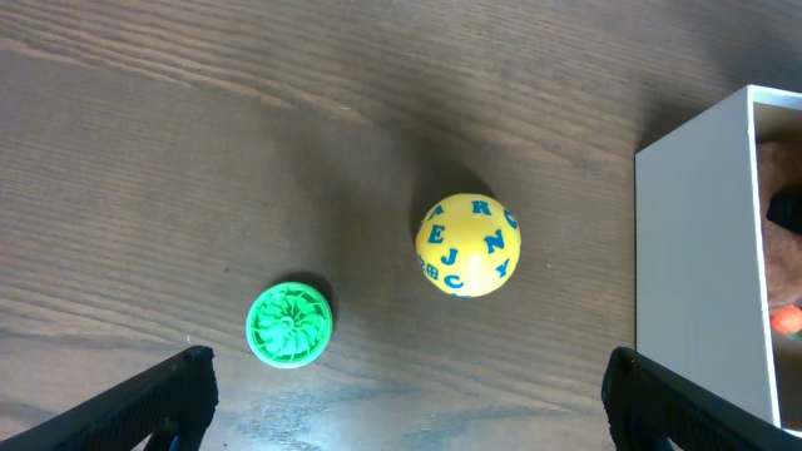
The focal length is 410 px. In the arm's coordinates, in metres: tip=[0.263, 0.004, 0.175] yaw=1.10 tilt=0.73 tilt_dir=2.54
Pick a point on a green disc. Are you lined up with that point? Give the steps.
Green disc: pixel (291, 325)
Going straight down, the gripper lands at: (369, 348)
Error right in the picture ≈ -0.048 m
Error up in the picture ≈ 0.014 m
Picture right, in the arm's axes = (cos(yaw), sin(yaw)) = (cos(1.10), sin(1.10)) = (0.454, 0.891)
Picture up, in the arm's axes = (-sin(yaw), cos(yaw)) = (-0.891, 0.454)
Move = error right × picture right + error up × picture up = -0.048 × (0.454, 0.891) + 0.014 × (-0.891, 0.454) = (-0.034, -0.036) m
New position = tip + move = (0.263, 0.004) + (-0.034, -0.036) = (0.229, -0.032) m
Length of the move = √((-0.034)² + (-0.036)²) = 0.050 m
Lined up (within 0.02 m)? 0.050 ≥ 0.02, so no
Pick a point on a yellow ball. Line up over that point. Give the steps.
Yellow ball: pixel (469, 232)
Going straight down, the gripper lands at: (369, 348)
Error right in the picture ≈ 0.052 m
Error up in the picture ≈ 0.066 m
Picture right, in the arm's axes = (cos(yaw), sin(yaw)) = (cos(1.10), sin(1.10)) = (0.454, 0.891)
Picture up, in the arm's axes = (-sin(yaw), cos(yaw)) = (-0.891, 0.454)
Move = error right × picture right + error up × picture up = 0.052 × (0.454, 0.891) + 0.066 × (-0.891, 0.454) = (-0.035, 0.076) m
New position = tip + move = (0.263, 0.004) + (-0.035, 0.076) = (0.228, 0.080) m
Length of the move = √((-0.035)² + 0.076²) = 0.084 m
Already lined up (within 0.02 m)? 0.084 ≥ 0.02, so no
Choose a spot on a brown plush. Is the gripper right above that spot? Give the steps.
Brown plush: pixel (778, 155)
Going straight down, the gripper lands at: (369, 348)
Error right in the picture ≈ 0.245 m
Error up in the picture ≈ 0.117 m
Picture right, in the arm's axes = (cos(yaw), sin(yaw)) = (cos(1.10), sin(1.10)) = (0.454, 0.891)
Picture up, in the arm's axes = (-sin(yaw), cos(yaw)) = (-0.891, 0.454)
Move = error right × picture right + error up × picture up = 0.245 × (0.454, 0.891) + 0.117 × (-0.891, 0.454) = (0.007, 0.271) m
New position = tip + move = (0.263, 0.004) + (0.007, 0.271) = (0.270, 0.275) m
Length of the move = √(0.007² + 0.271²) = 0.271 m
Lined up (within 0.02 m)? 0.271 ≥ 0.02, so no
